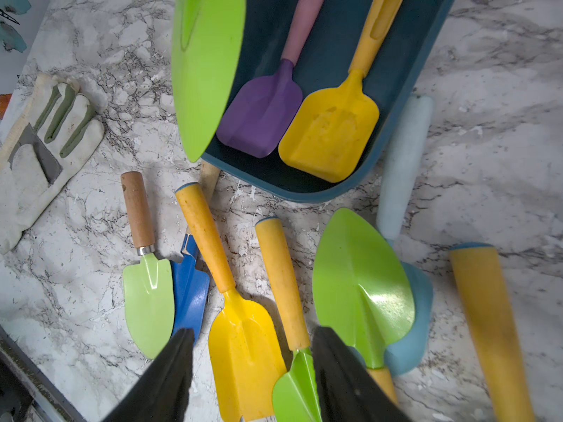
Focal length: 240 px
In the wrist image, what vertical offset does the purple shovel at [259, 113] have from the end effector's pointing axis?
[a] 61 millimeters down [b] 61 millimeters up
[b] 61 millimeters up
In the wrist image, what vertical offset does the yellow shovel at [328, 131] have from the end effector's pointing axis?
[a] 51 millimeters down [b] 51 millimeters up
[b] 51 millimeters up
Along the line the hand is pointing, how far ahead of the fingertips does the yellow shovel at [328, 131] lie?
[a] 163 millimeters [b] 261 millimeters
[a] 163 millimeters
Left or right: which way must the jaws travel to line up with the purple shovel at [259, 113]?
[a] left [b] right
[b] right
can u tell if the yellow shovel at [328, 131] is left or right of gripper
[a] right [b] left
[a] right
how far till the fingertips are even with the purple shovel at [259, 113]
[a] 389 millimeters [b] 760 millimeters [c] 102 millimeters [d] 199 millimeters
[d] 199 millimeters
